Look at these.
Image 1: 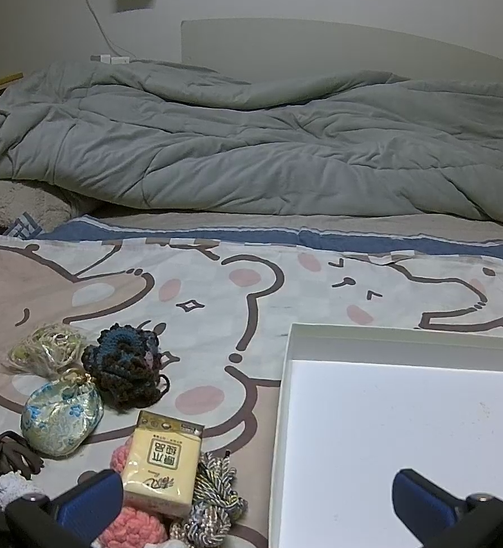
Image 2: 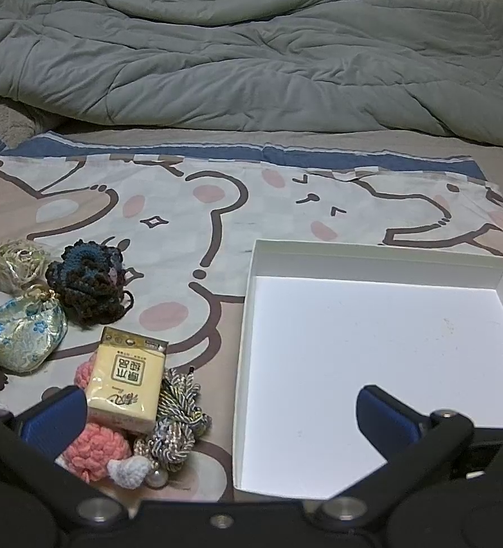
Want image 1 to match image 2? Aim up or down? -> down
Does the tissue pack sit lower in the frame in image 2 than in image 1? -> no
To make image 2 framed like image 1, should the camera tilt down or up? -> up
